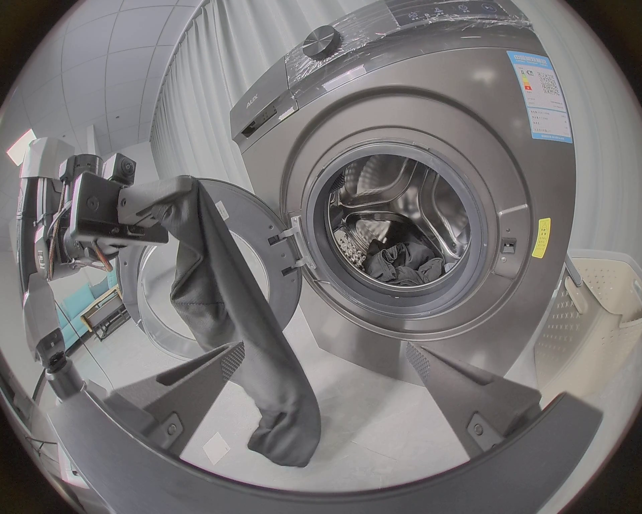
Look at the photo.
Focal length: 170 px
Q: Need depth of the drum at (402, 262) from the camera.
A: 0.492 m
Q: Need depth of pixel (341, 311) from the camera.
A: 0.432 m
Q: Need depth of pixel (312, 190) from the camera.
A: 0.307 m
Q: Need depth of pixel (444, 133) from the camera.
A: 0.155 m
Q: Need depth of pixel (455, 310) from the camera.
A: 0.249 m
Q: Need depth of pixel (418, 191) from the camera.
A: 0.436 m
